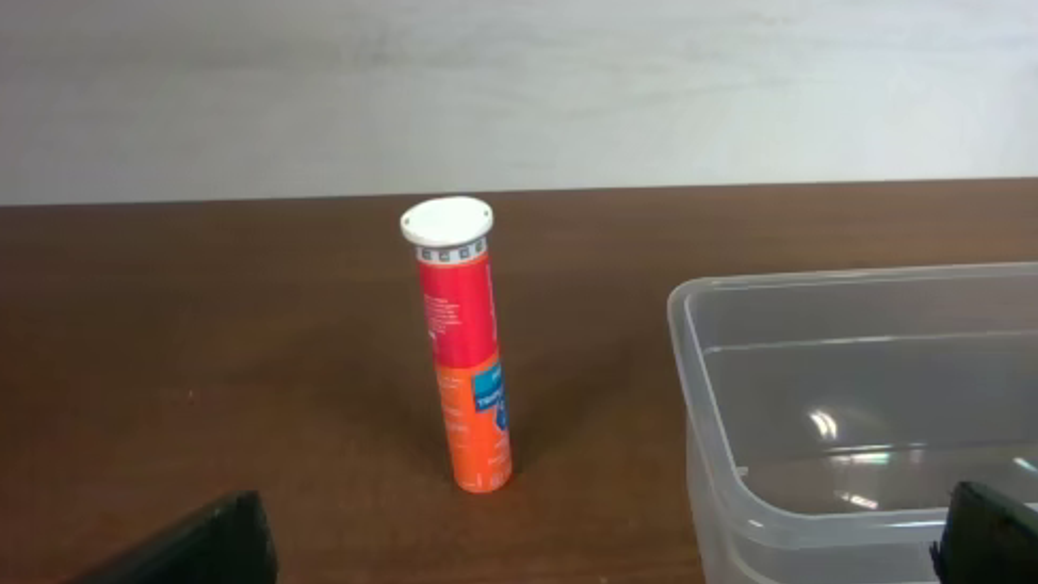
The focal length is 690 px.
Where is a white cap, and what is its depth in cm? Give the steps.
Location: (444, 222)
Edges: (401, 221), (491, 221)
Size in pixels = 491 - 401 = 90 px
Real size ≈ 3.4 cm
Distance = focal length × real size / size in pixels = 690 × 3.4 / 90 = 26.1 cm
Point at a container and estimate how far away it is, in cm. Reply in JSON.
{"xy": [894, 382], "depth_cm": 32.4}
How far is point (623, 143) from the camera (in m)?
0.62
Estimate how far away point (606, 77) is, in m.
0.59
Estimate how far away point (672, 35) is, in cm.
57.5
